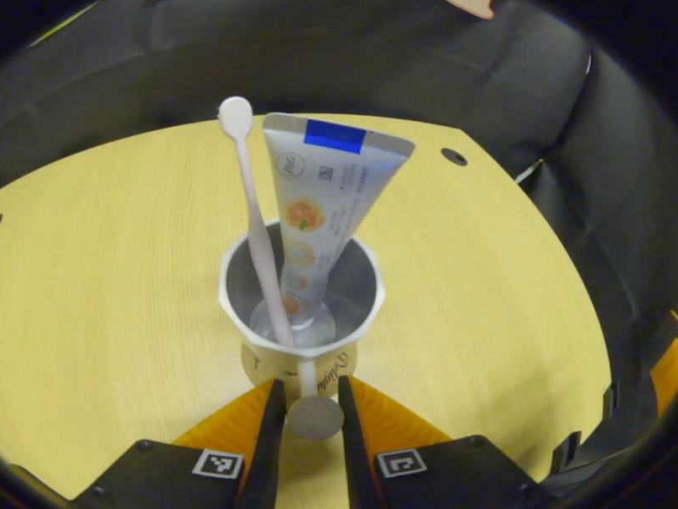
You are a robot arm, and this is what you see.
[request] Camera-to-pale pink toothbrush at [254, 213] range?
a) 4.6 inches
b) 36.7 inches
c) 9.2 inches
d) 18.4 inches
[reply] a
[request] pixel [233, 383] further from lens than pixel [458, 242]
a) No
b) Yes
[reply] a
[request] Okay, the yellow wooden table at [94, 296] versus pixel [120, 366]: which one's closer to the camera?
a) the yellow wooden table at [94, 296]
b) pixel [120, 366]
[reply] b
